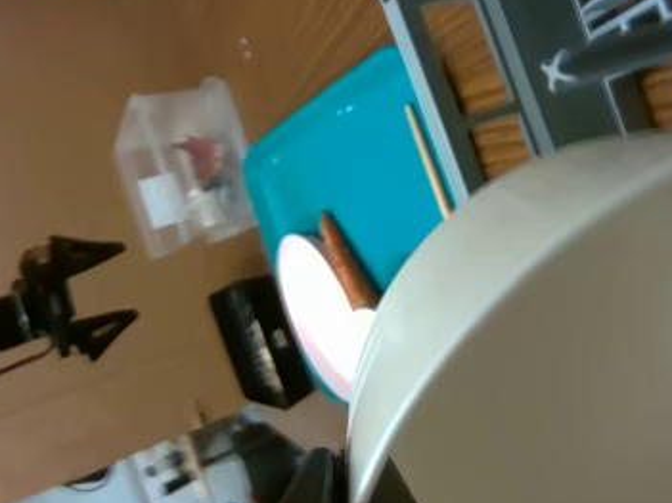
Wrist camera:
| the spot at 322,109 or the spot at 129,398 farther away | the spot at 129,398 |
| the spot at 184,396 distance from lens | 106.9 cm |
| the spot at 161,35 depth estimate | 95.1 cm |
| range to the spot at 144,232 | 102.0 cm |
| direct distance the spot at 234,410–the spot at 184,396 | 9.3 cm |
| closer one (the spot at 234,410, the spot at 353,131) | the spot at 353,131 |
